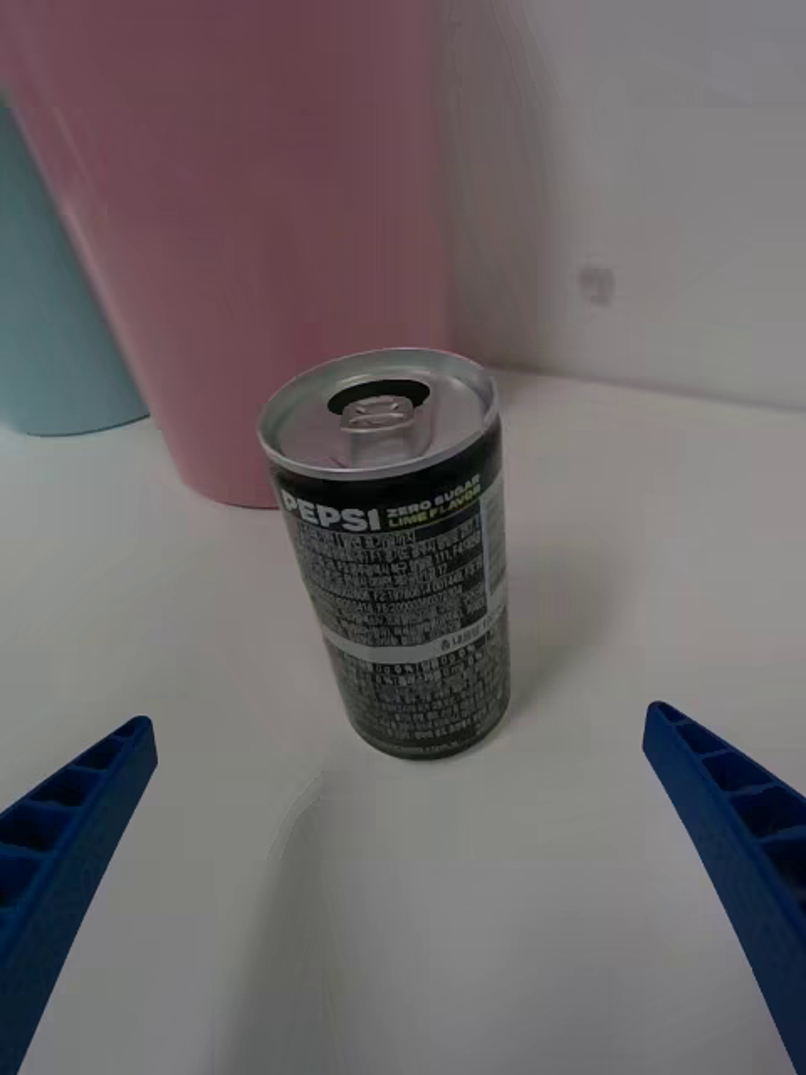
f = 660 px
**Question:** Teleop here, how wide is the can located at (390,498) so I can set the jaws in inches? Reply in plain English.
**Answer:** Looks like 1.9 inches.

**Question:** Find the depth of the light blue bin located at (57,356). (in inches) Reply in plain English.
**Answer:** Roughly 13.3 inches.

